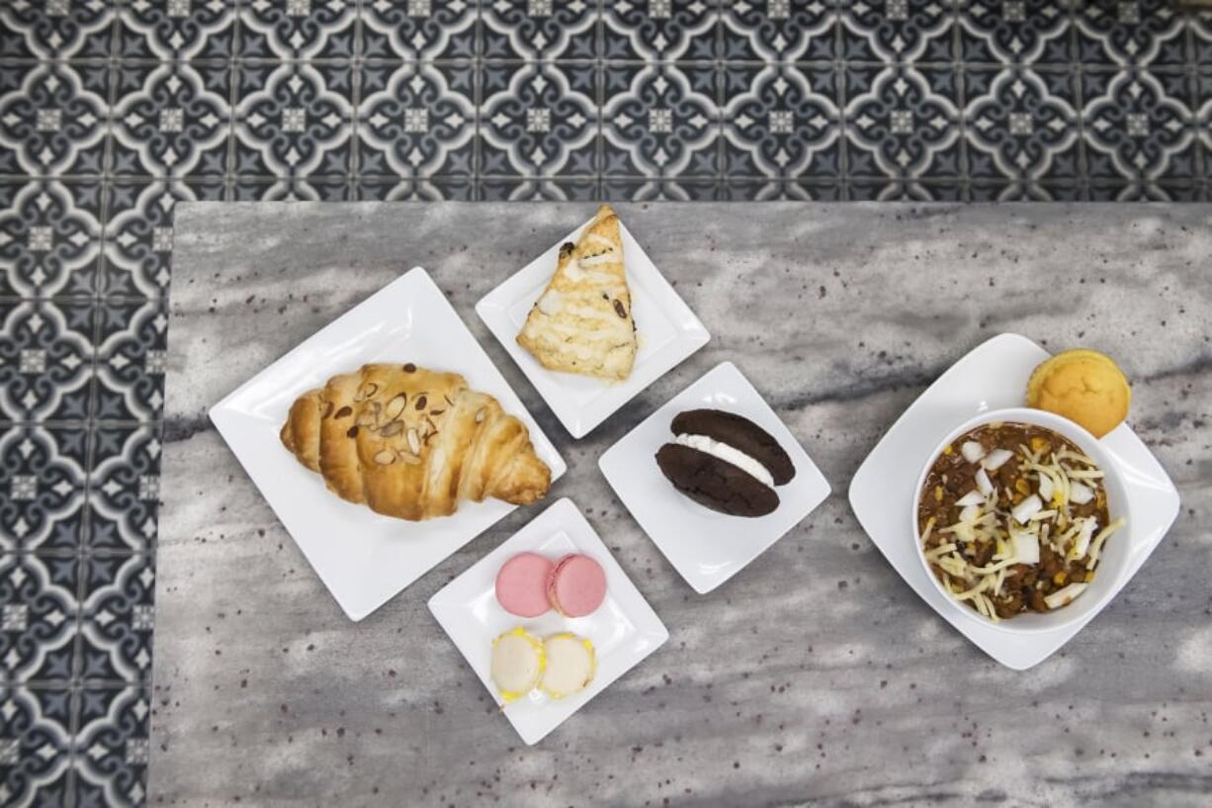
Question: How much is the width of the white ceramic bowl?
Answer: ~161 mm

Question: Distance of the white ceramic bowl from the lens?
Answer: ~1162 mm

Question: What depth does the camera see the white square plate with croissant @ (387, 442) at?
Answer: ~1163 mm

Question: camera to the croissant flaky crust distance pls
Answer: ~1163 mm

